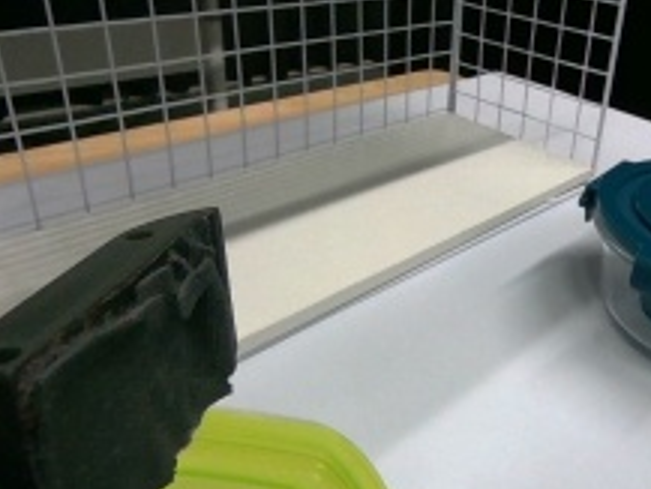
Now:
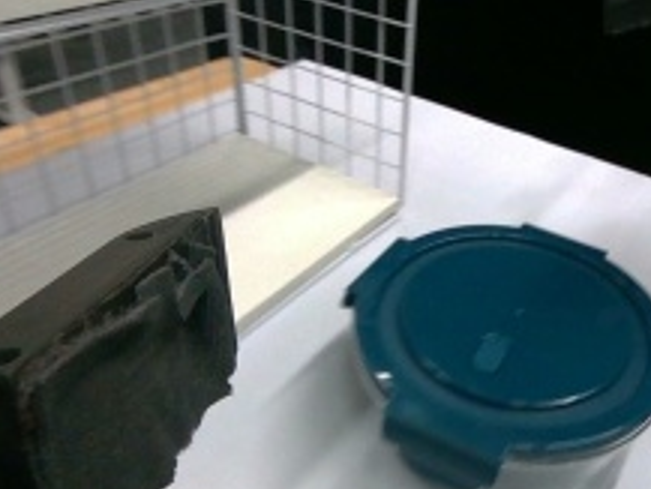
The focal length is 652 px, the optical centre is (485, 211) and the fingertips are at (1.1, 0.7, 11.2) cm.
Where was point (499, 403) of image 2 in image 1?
out of view
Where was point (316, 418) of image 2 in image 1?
[544, 303]
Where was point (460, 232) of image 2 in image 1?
out of view
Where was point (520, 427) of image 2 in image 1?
out of view
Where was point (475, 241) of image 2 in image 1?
out of view
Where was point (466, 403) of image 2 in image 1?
out of view
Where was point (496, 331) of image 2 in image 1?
out of view
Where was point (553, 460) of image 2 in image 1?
out of view
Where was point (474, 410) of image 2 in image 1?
out of view
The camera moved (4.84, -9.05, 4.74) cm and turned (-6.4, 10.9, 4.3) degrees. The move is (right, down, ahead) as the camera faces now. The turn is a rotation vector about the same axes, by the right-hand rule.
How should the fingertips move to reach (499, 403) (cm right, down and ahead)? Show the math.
In image 1: out of view, so can't triangulate
Depth ≈ 25.4 cm
Right of the camera = (x - centre x) × depth / focal length = (499 - 485) × 25.4 / 652 = 0.5 cm
Down from the camera = (y - centre y) × depth / focal length = (403 - 211) × 25.4 / 652 = 7.5 cm
From the fingertips = (right, down, depth) - fingertips = (0.5, 7.5, 25.4) - (1.1, 0.7, 11.2) = (-0.6, 6.8, 14.2) cm
Between the fingers? no
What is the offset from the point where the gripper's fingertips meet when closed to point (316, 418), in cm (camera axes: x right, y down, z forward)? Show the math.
In image 1: (544, 303)
Lens distortion: small
Corrected for the turn = (544, 303) rotated by (6.4, -10.9, -4.3) degrees = (424, 229)
Shift in y = 229 - 418 = -189 px
Pixels from centre = 229 - 211 = 18 px
Depth = (focal length × move down - pixels from centre × move ahead) / shift = (652 × (-9.05) - 18 × 4.74) / (-189) = (-5900.6 - 85.32) / (-189) = -5985.92 / (-189) = 31.7 cm
Right of the camera = (x - centre x) × depth / focal length = (316 - 485) × 31.7 / 652 = -8.2 cm
Down from the camera = (y - centre y) × depth / focal length = (418 - 211) × 31.7 / 652 = 10.1 cm
From the fingertips = (right, down, depth) - fingertips = (-8.2, 10.1, 31.7) - (1.1, 0.7, 11.2) = (-9.3, 9.4, 20.5) cm
Between the fingers? no
